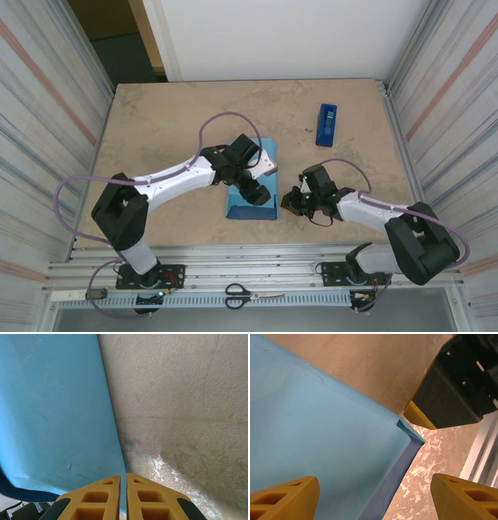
TCP lateral offset to the paper seen at 320,434 ... left by 3.7 centimetres
gripper advance needed to reach the paper seen at 320,434 ... 2.2 centimetres
